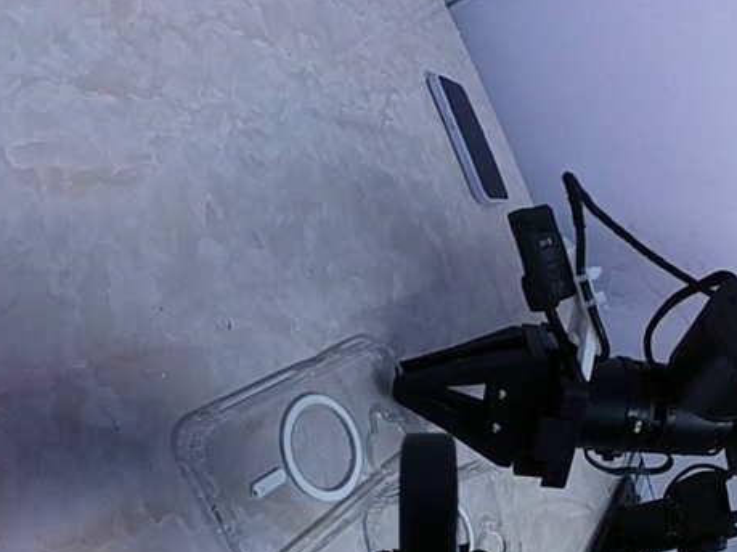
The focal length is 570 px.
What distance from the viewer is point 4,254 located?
7.28 inches

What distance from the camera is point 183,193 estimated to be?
269 mm

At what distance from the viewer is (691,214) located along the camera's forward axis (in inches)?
26.28

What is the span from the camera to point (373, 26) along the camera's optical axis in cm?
52.2

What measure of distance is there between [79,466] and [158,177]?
139mm

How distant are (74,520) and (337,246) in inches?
8.97

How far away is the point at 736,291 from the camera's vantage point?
246 millimetres

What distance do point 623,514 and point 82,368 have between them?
22.78 inches

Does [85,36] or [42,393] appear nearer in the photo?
[42,393]

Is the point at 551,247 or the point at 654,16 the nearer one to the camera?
the point at 551,247

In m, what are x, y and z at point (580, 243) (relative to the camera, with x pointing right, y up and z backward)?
(0.107, 0.017, -0.275)

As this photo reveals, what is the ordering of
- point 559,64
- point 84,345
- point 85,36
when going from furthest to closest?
point 559,64, point 85,36, point 84,345

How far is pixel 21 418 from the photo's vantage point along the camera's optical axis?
0.170 m

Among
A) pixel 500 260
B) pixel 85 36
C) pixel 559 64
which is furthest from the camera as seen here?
pixel 559 64

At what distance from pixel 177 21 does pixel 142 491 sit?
0.257 metres

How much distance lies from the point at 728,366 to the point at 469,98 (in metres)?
0.475

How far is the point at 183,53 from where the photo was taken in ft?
0.985

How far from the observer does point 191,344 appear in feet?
0.796

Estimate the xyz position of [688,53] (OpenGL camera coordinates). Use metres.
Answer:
(0.426, 0.307, -0.643)

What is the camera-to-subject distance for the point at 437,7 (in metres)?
0.724

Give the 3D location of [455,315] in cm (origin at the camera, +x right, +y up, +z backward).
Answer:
(6.8, -3.1, -44.2)

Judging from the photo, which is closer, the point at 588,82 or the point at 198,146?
the point at 198,146

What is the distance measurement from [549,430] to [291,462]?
129 millimetres
